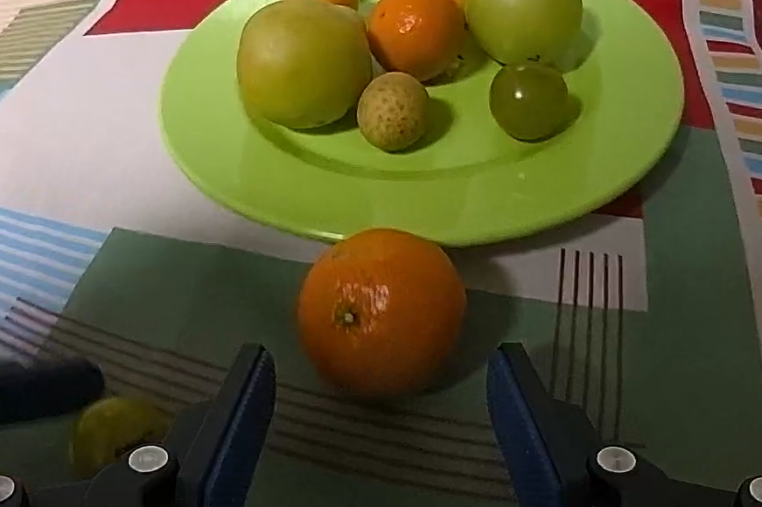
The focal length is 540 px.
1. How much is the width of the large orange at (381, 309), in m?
0.039 metres
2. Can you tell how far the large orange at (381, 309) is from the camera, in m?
0.117 metres from the camera.
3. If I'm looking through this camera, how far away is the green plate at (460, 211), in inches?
Close to 6.3 inches.
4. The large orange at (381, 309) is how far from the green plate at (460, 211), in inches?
Somewhere around 2.1 inches.
